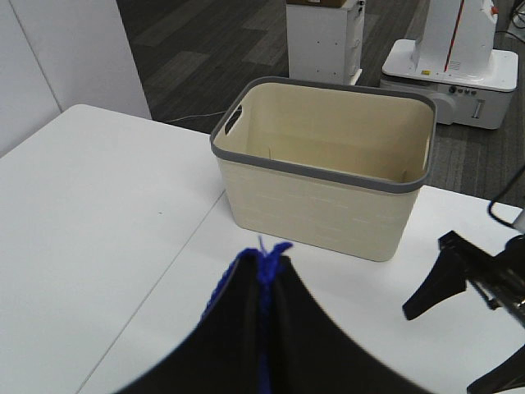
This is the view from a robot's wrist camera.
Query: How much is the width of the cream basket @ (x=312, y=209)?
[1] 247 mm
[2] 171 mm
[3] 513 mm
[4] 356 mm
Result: [4] 356 mm
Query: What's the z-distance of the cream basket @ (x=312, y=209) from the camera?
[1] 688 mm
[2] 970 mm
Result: [1] 688 mm
